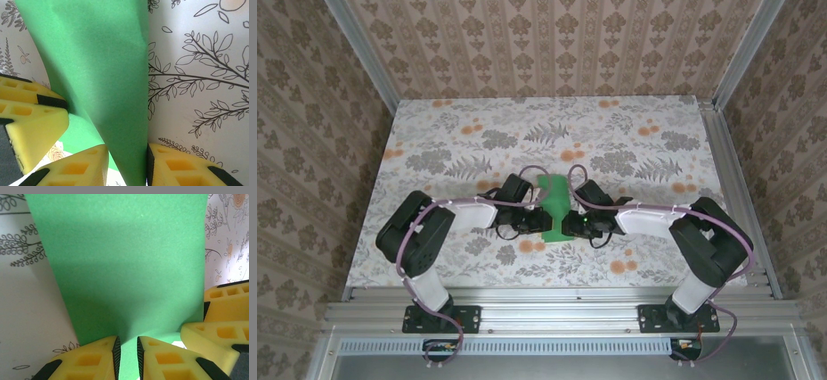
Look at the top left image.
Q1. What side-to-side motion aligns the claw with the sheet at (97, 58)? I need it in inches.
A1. 0.6in left

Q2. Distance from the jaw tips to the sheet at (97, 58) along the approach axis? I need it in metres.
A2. 0.006m

